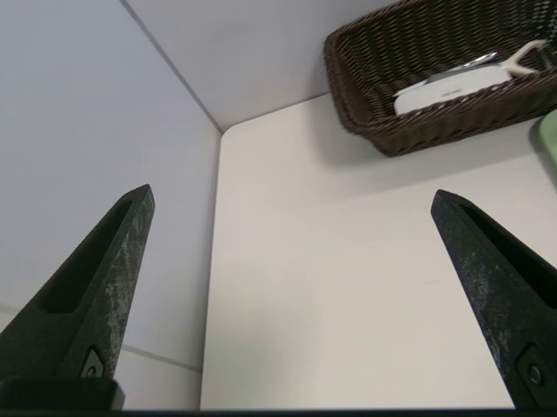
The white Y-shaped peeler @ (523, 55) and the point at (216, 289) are nineteen inches apart.
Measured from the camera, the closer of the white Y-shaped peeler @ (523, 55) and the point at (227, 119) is the white Y-shaped peeler @ (523, 55).
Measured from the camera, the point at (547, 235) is fifteen inches away.
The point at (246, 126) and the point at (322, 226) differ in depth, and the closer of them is the point at (322, 226).
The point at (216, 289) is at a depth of twenty inches.
